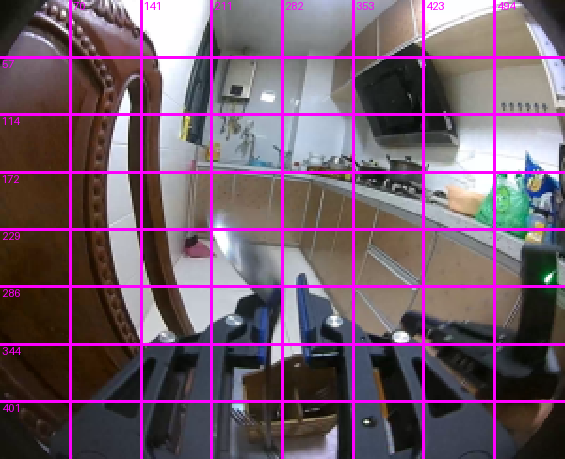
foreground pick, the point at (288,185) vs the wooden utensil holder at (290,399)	The wooden utensil holder at (290,399).
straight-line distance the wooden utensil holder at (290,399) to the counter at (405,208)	0.8 meters.
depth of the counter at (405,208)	0.8 meters.
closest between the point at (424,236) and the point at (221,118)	The point at (424,236).
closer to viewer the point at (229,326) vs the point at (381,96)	The point at (229,326).
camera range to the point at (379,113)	1.5 meters.
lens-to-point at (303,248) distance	2.2 meters.
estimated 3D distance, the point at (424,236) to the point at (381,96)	1.3 meters.
